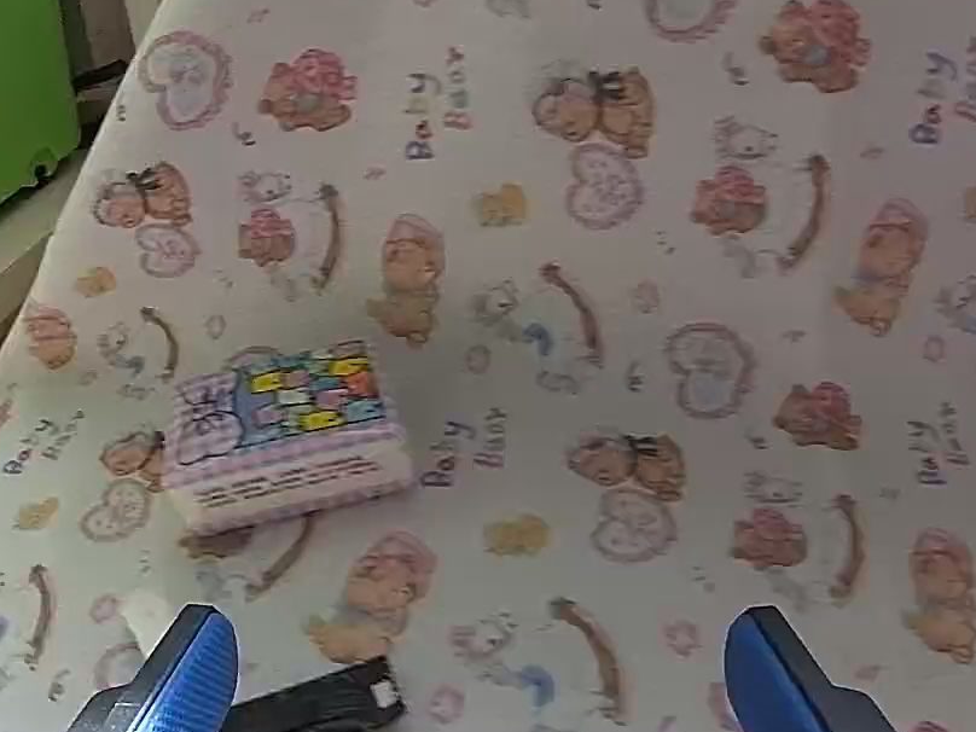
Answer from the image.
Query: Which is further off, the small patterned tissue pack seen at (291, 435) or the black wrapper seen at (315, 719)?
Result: The small patterned tissue pack.
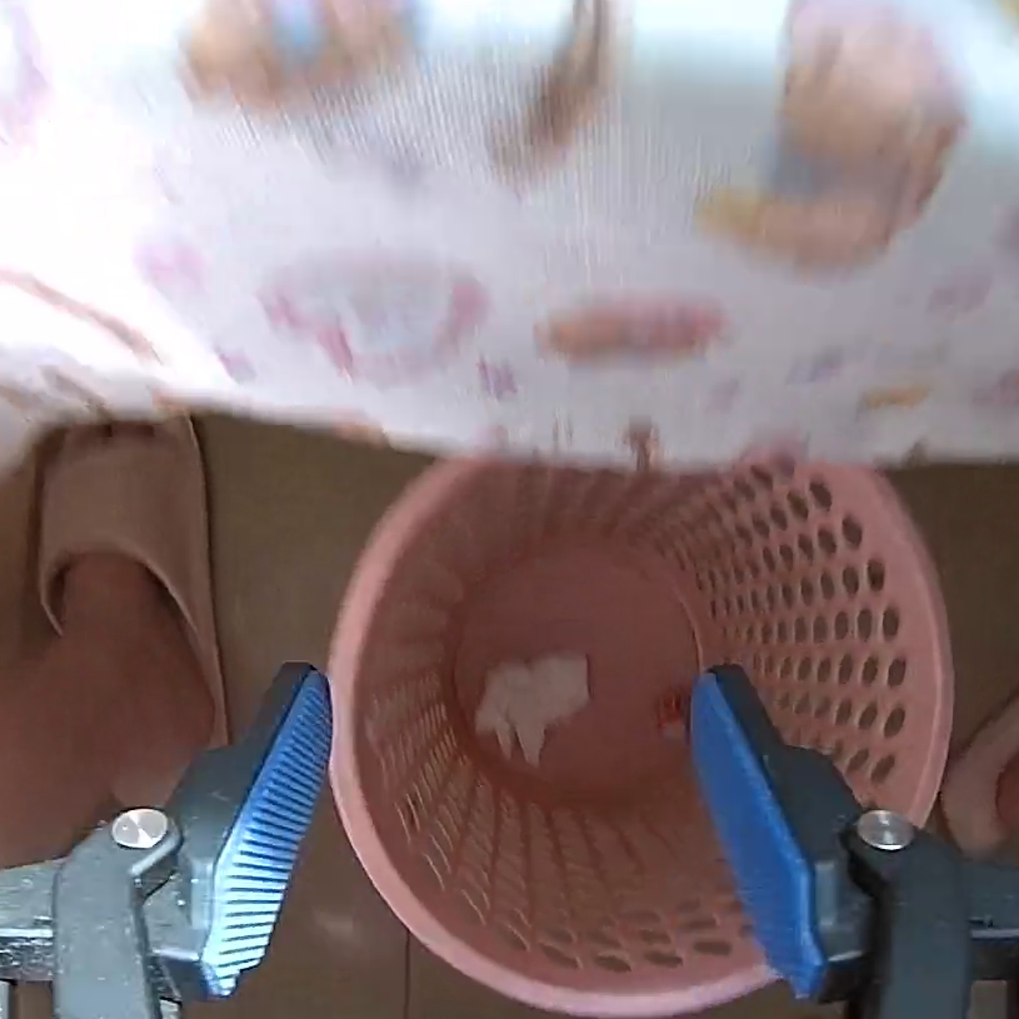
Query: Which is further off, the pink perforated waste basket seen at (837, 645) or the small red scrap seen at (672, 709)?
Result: The small red scrap.
